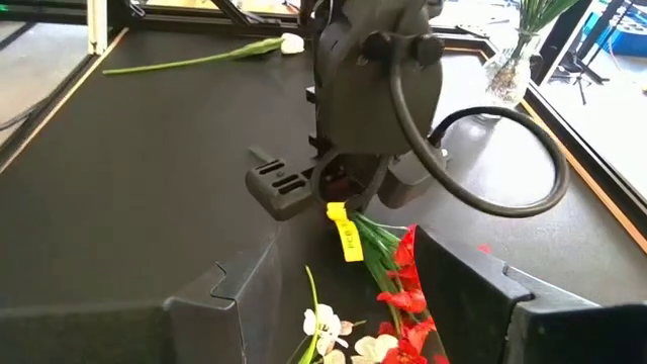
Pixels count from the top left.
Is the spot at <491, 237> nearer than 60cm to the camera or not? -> Yep
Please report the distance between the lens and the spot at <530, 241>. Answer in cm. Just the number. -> 35.6
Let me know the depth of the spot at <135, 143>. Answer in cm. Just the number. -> 40.1
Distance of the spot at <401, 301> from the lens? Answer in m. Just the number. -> 0.274
